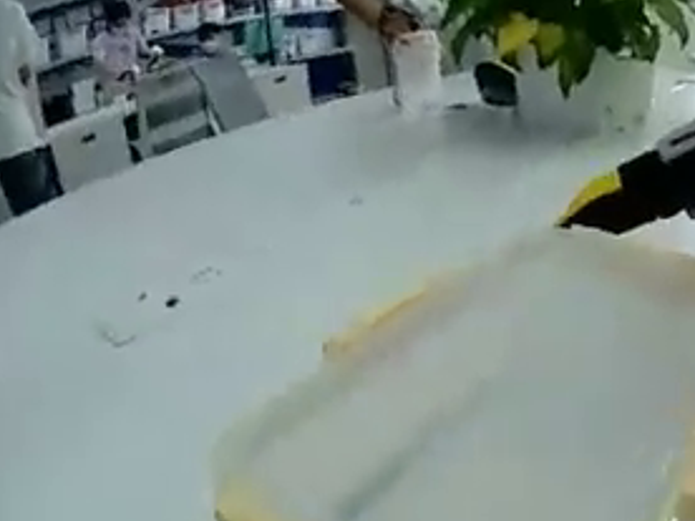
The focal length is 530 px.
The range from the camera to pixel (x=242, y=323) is 334 mm.
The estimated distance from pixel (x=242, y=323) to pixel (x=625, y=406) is 229 mm.
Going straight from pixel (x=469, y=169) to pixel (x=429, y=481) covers 417 mm.
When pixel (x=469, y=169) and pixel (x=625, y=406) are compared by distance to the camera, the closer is pixel (x=625, y=406).
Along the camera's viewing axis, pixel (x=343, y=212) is 484 mm out.
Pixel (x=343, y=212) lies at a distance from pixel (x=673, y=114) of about 676 mm.
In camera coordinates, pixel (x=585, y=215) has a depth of 236 mm.
